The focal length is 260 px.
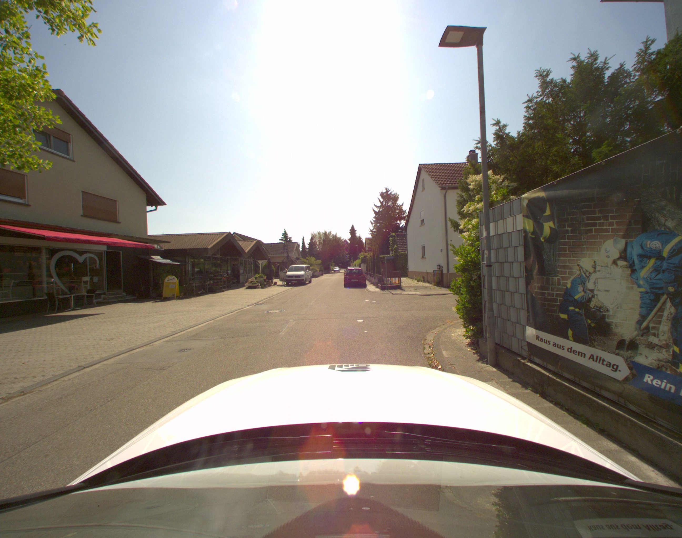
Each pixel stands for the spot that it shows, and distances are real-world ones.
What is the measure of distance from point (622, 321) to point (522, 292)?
1143mm

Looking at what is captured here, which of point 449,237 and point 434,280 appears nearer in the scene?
point 449,237

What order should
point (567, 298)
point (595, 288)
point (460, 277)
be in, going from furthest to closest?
point (460, 277) → point (567, 298) → point (595, 288)

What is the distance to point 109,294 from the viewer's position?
46.9 ft

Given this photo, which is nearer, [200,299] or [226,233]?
[200,299]

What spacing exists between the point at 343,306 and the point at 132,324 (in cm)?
712

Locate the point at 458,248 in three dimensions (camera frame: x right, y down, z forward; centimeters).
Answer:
(216, -36, 488)

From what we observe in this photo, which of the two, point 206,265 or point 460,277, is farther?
point 206,265

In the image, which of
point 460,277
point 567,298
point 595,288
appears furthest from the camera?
point 460,277

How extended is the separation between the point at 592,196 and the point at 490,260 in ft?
5.65

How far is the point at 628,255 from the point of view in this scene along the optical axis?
2014mm

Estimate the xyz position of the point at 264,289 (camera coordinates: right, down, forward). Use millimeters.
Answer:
(-6726, 1768, 20975)

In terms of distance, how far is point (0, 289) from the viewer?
1054 cm

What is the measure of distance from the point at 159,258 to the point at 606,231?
20.8m

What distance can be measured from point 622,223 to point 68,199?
1848cm

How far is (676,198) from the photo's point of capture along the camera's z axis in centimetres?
169

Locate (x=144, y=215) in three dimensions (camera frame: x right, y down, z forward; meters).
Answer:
(-12.96, -3.28, 16.44)

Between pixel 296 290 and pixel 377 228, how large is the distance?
46.1 m

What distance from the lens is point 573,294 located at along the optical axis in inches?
98.4

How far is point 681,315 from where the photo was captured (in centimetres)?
170

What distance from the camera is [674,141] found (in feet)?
5.53

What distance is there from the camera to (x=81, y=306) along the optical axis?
1246 cm

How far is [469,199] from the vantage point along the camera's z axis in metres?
6.02
